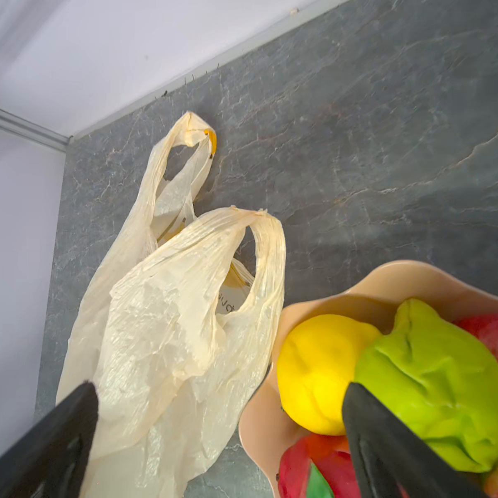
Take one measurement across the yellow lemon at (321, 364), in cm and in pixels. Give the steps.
True span ≈ 7.9 cm
Opposite edges: (299, 424), (341, 315)
Span in pixels = sqrt((341 - 299)^2 + (424 - 315)^2) = 117 px
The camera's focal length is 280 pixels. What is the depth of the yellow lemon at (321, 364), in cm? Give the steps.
Distance from the camera = focal length * true span / span in pixels = 280 * 7.9 / 117 = 18.9 cm
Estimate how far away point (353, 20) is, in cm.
29.5
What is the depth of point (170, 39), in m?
0.406
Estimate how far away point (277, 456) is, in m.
0.236
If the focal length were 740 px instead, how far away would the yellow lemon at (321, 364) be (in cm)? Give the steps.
Distance from the camera = focal length * true span / span in pixels = 740 * 7.9 / 117 = 50.0 cm
